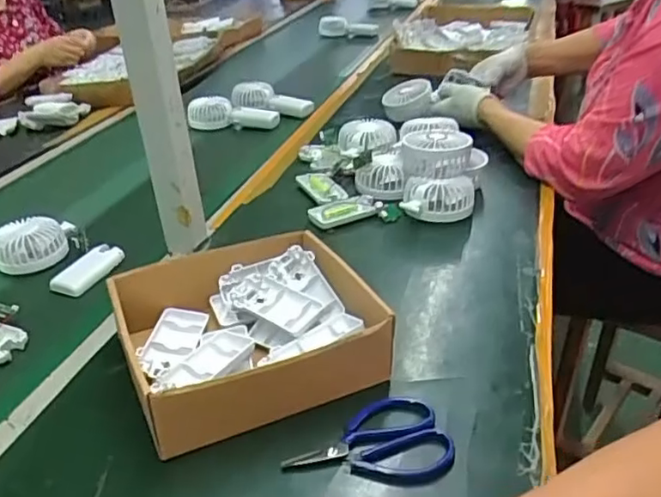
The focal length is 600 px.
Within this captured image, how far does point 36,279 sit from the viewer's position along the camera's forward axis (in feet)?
2.274

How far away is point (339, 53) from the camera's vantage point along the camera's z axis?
1.721 meters

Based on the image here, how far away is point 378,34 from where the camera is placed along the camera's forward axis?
178.7 centimetres

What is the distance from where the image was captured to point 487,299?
62.4cm

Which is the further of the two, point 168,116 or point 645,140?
point 645,140

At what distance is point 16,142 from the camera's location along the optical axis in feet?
3.790

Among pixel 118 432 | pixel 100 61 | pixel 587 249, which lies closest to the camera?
pixel 118 432

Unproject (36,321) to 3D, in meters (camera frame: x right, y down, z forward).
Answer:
(-0.314, 0.077, 0.616)

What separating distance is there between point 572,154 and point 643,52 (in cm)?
14.4

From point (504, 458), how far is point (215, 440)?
0.723 ft

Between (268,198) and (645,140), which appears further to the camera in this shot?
(268,198)

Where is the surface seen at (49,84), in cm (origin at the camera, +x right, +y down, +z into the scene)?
(-59.4, -34.4, 124.1)

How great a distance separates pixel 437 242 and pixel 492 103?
1.229 ft

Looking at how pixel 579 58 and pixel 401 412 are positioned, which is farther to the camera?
pixel 579 58

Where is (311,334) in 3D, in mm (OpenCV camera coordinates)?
(-18, 77, 538)

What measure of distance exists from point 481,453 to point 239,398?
18.7 cm

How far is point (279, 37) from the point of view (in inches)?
78.69

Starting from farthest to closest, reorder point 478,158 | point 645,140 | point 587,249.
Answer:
point 587,249 → point 478,158 → point 645,140

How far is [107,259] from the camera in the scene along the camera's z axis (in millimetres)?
707

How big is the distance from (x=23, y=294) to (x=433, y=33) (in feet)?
3.884

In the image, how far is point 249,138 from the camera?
1122 millimetres

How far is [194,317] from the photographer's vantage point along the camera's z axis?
580 mm

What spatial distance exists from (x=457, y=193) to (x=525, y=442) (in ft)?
1.234
